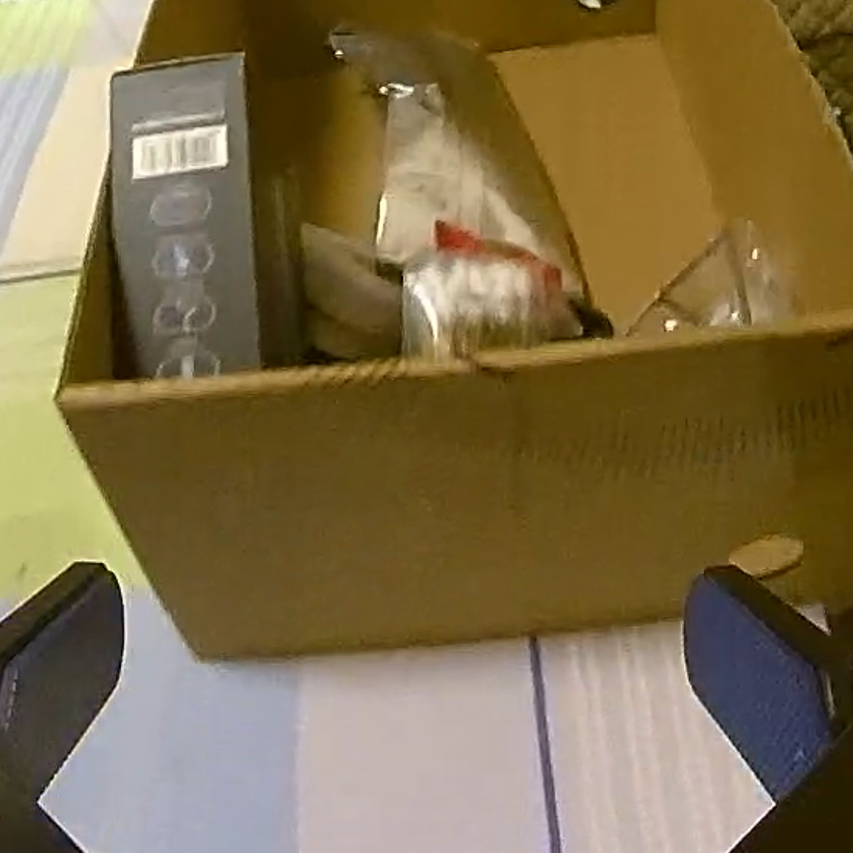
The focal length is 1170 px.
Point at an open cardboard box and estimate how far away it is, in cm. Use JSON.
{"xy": [498, 473], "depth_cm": 29.4}
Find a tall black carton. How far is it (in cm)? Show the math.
Location: (182, 210)
Edge pixels: (111, 226), (251, 214)
Apparent size = √((251 - 111)² + (226 - 214)²) = 141 px
True size ≈ 4.1 cm
Distance from the camera = focal length × true size / apparent size = 1170 × 4.1 / 141 = 34.0 cm
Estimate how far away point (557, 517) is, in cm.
30.8
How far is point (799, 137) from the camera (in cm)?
34.7
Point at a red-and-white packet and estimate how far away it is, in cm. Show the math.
Location: (486, 287)
Edge pixels: (403, 290), (563, 285)
Apparent size = √((563 - 403)² + (290 - 285)²) = 160 px
True size ≈ 5.0 cm
Distance from the camera = focal length × true size / apparent size = 1170 × 5.0 / 160 = 36.6 cm
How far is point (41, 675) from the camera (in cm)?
10.1
